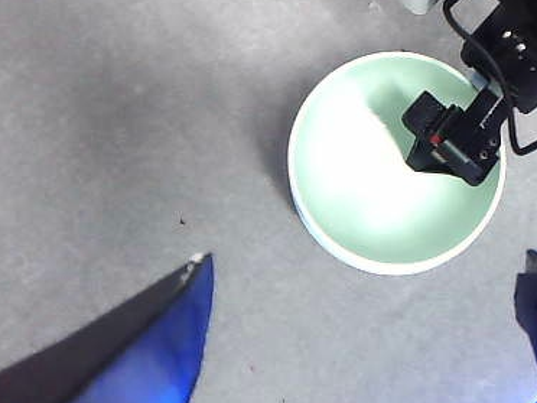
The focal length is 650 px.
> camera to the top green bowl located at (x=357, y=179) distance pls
0.477 metres
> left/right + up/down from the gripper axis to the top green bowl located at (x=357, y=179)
left by 0.007 metres, down by 0.121 metres
